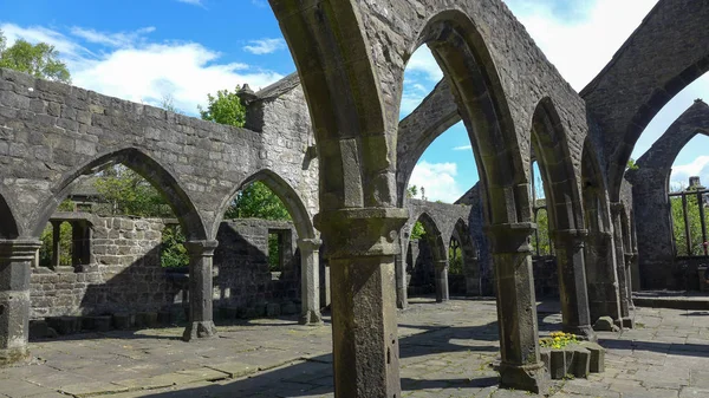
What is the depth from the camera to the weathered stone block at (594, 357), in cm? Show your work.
Edges: (590, 341), (599, 373)
Real span across the line of sight: about 39.0 cm
Span in the image = sqrt((599 - 590)^2 + (373 - 341)^2) = 33 px
Focal length: about 510 px
Distance = focal length * real span / span in the image = 510 * 39.0 / 33 = 602.7 cm
